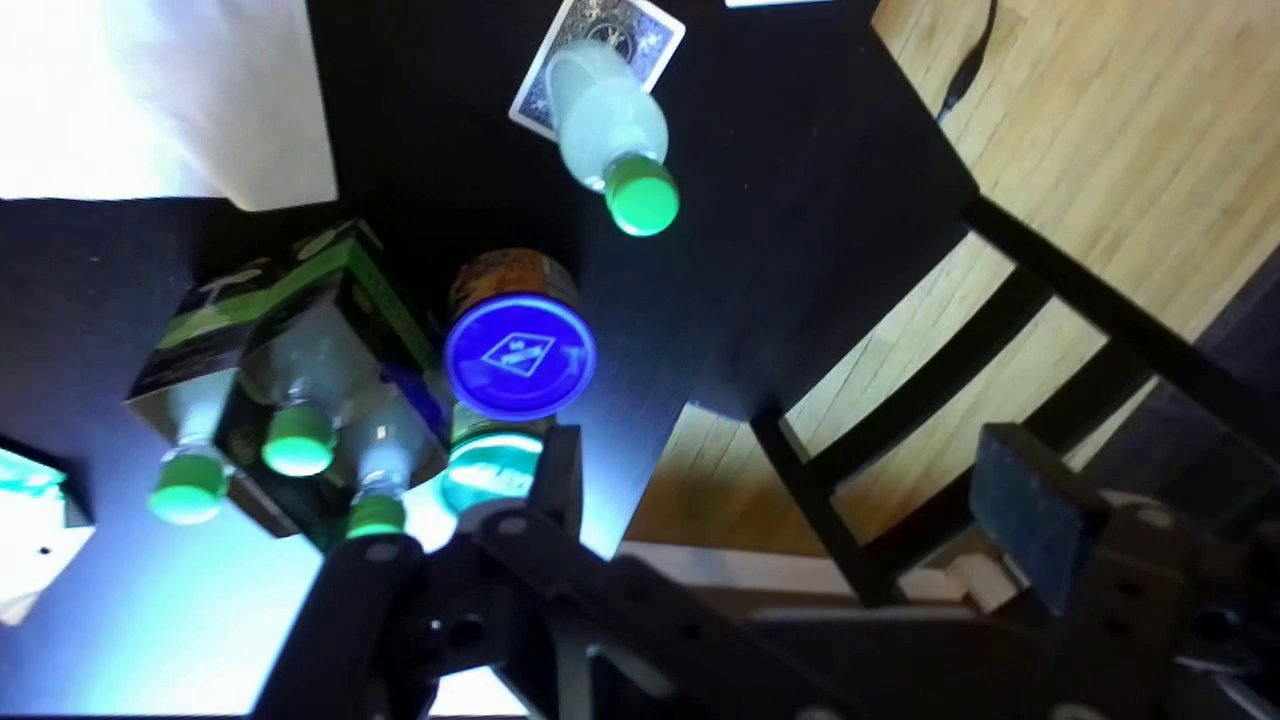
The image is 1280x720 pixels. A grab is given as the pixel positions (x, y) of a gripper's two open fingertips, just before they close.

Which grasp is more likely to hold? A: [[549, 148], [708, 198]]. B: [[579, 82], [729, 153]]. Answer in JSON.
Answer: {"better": "A", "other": "slips"}

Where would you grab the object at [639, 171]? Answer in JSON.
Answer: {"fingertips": [[565, 235], [672, 93]]}

